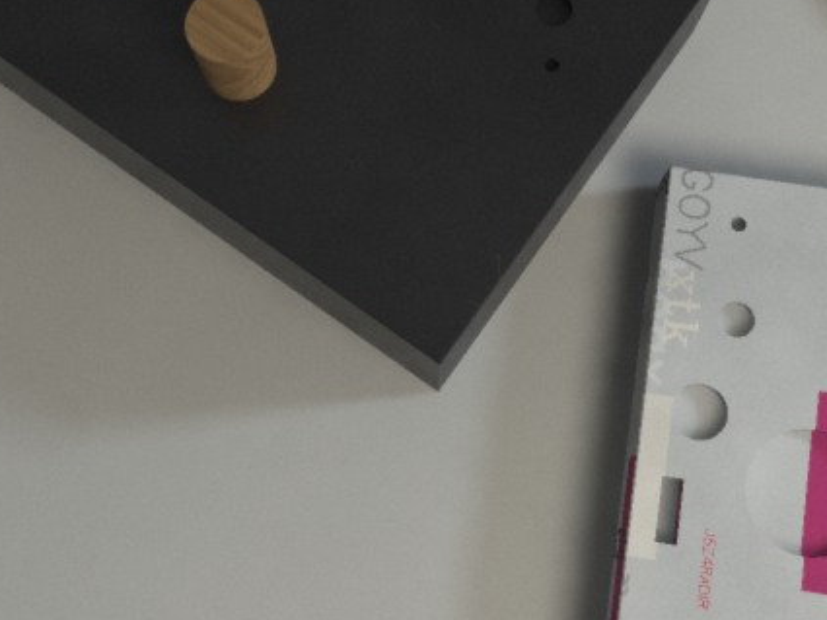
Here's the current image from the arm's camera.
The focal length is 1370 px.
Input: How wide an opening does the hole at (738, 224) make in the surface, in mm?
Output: 5 mm
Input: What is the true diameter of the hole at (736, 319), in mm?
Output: 10 mm
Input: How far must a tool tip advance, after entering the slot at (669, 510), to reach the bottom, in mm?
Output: 6 mm
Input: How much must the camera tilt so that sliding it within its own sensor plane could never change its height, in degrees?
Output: 10 deg
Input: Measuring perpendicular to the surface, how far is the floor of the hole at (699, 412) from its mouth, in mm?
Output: 4 mm
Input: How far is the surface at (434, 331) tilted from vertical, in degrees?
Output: 90 deg
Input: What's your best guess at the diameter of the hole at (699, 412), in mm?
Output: 16 mm
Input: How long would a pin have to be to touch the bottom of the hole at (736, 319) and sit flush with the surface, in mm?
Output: 4 mm
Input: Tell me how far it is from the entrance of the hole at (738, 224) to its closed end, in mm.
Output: 4 mm
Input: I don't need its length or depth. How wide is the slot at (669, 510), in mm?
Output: 6 mm
